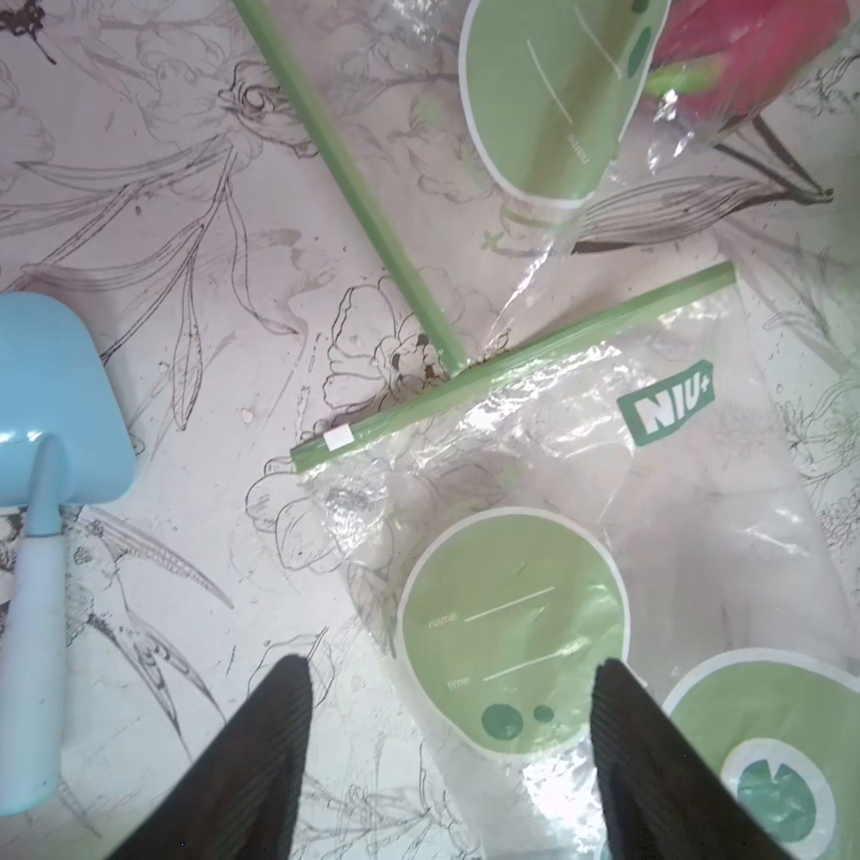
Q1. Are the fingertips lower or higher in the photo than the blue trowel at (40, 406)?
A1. Lower

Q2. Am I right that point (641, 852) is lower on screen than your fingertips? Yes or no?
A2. Yes

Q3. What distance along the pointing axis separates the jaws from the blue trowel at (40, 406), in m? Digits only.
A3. 0.13

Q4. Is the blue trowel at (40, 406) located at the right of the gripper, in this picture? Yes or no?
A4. No

